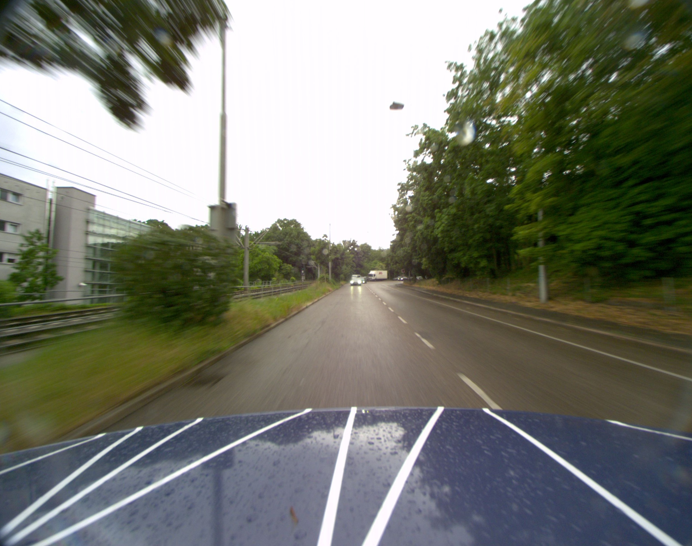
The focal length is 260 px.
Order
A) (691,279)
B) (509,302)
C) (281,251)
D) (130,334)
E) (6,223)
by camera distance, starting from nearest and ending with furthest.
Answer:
(130,334) < (691,279) < (509,302) < (6,223) < (281,251)

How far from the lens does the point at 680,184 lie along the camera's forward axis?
703cm

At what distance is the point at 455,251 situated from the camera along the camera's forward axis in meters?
23.9

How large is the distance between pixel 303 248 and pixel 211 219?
64.9 m

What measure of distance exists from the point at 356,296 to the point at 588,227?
1558 centimetres

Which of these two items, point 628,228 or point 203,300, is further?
point 628,228

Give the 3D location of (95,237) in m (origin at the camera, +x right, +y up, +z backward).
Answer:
(-28.93, 4.04, -30.85)

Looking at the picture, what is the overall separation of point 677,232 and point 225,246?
488 inches

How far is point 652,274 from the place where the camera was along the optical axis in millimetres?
8864

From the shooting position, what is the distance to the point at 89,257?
29009 millimetres

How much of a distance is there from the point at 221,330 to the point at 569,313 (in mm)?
12357

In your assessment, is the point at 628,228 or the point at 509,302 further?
the point at 509,302

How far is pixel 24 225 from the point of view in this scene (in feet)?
80.1

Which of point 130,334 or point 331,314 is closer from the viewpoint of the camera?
point 130,334

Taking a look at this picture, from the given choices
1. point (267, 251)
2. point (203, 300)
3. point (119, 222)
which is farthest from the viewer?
point (267, 251)

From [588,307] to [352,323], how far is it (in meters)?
9.24

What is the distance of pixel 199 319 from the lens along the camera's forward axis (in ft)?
21.6

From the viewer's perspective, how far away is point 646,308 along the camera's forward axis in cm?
771

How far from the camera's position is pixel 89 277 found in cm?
2925

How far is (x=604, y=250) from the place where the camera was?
8.26m

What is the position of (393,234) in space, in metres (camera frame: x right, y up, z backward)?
(8.47, 6.68, -45.06)

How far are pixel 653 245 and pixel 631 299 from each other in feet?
6.53

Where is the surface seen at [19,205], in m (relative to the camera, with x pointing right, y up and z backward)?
(-29.11, 5.98, -24.13)
